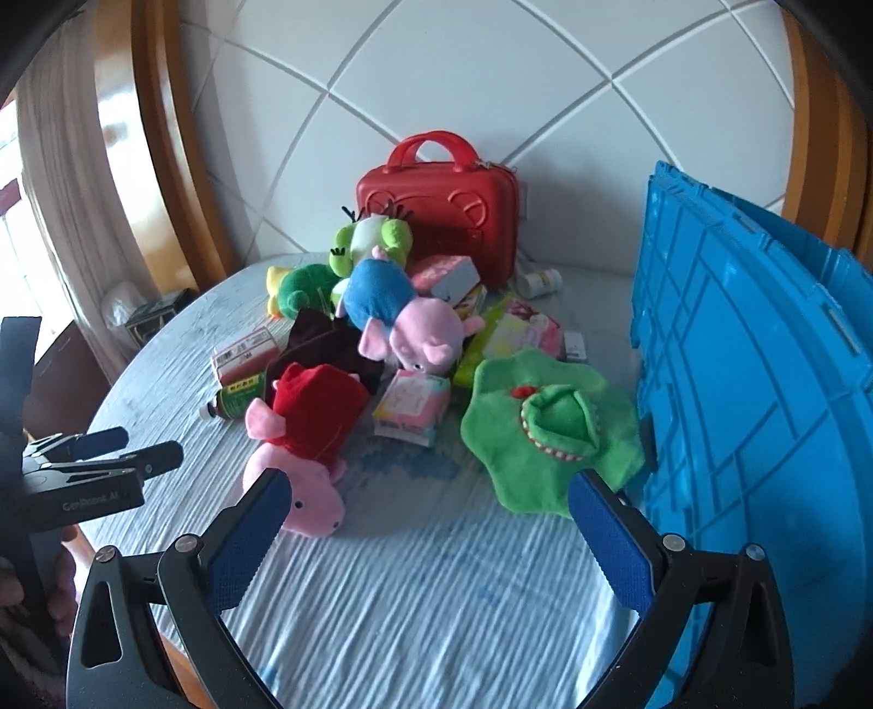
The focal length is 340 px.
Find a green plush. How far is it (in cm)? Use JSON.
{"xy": [540, 419], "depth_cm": 33.5}
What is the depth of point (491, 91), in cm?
47.0
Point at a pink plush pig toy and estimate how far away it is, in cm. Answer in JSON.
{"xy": [423, 331], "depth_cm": 38.2}
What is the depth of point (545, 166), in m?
0.552
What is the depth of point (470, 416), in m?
0.347
